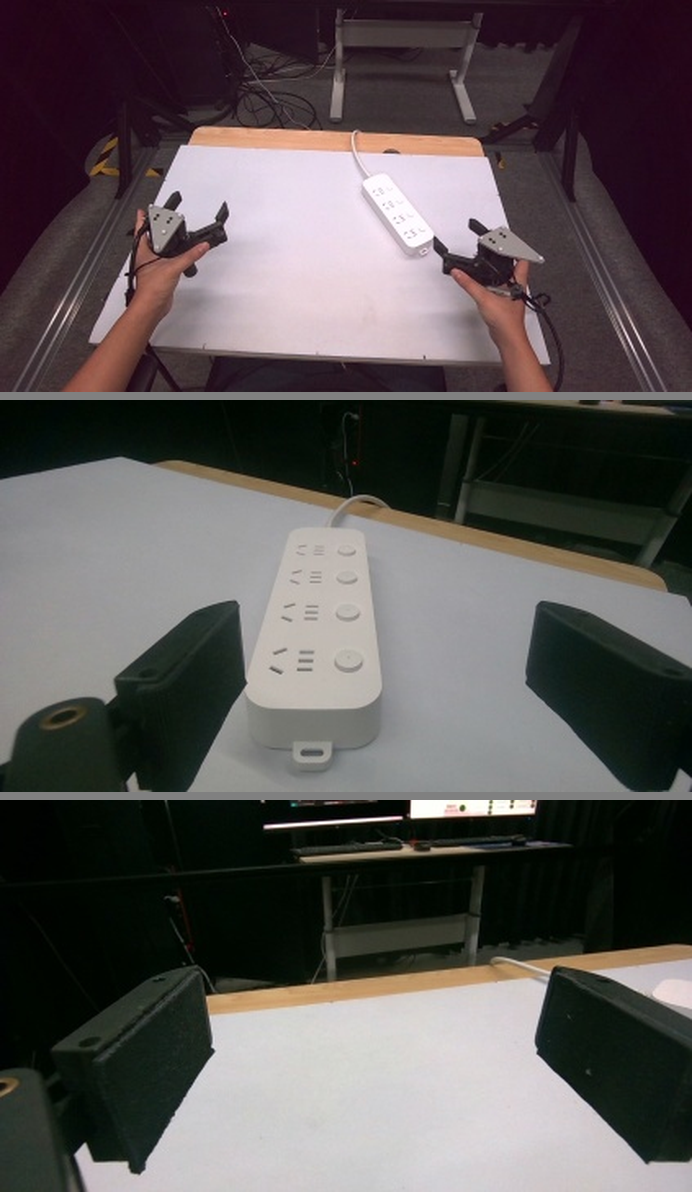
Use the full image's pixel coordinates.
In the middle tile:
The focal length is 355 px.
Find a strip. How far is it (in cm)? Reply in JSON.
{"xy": [319, 621], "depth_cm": 21.0}
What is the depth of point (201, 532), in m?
0.38
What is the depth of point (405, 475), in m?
1.97
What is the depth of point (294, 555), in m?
0.28
